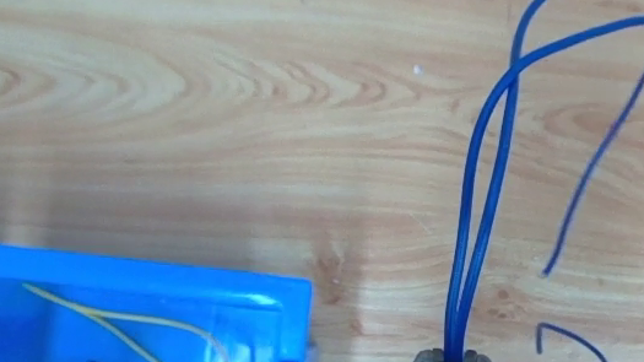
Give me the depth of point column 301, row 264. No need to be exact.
16 inches
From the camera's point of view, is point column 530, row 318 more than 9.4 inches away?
Yep
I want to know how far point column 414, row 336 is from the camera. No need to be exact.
16 inches
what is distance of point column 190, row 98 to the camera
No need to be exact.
17 inches
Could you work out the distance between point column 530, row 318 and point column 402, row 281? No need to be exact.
3 inches
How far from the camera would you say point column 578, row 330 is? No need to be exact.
16 inches
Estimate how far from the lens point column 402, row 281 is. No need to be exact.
16 inches
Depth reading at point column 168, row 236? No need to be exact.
17 inches
